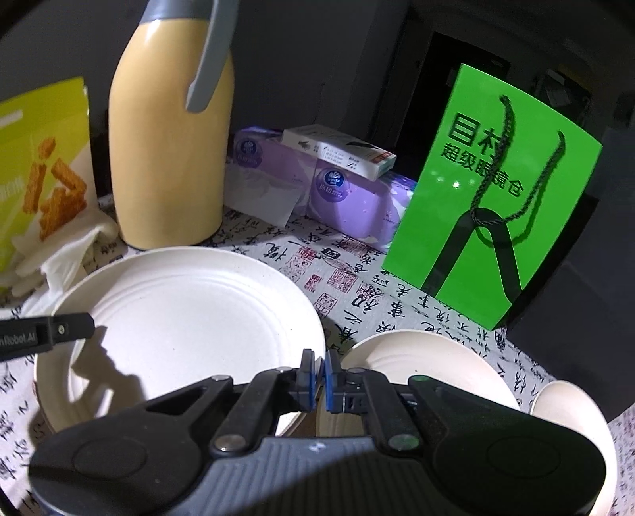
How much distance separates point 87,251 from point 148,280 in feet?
0.490

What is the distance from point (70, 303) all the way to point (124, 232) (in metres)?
0.166

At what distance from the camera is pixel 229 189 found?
390 mm

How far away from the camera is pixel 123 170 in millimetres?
243

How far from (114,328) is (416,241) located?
1.073 feet

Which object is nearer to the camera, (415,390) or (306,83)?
(415,390)

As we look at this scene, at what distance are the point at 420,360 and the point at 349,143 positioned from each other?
284 mm

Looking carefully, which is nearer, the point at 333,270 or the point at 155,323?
the point at 155,323

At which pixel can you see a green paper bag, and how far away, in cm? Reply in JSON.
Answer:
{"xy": [500, 206], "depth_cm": 27.0}

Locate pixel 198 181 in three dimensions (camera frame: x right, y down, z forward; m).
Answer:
(-0.127, -0.112, 0.283)

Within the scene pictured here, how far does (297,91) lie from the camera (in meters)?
2.272

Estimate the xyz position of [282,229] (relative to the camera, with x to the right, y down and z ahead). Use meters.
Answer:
(-0.046, -0.075, 0.380)

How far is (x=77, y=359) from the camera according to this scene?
145 mm

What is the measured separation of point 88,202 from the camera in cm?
28.8

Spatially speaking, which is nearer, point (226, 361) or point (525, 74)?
point (226, 361)

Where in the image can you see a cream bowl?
[572,417]

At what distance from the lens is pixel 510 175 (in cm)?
24.8

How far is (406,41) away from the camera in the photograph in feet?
8.247

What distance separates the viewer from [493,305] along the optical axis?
1.066 ft
